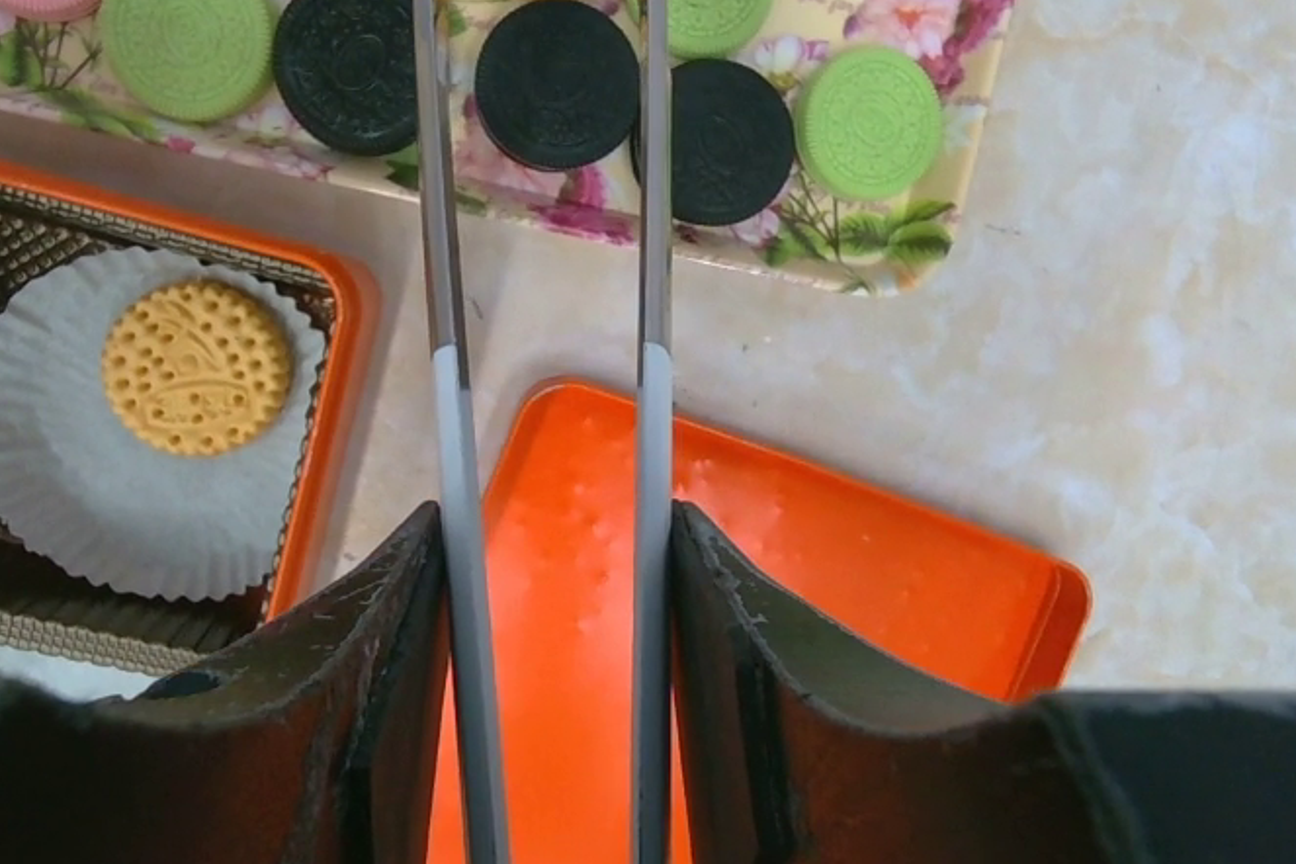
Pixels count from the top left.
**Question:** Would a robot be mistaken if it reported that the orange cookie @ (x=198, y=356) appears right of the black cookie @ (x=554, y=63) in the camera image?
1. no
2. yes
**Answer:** 2.

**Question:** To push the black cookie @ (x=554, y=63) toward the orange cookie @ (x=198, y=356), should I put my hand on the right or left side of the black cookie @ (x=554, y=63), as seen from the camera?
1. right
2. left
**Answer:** 1.

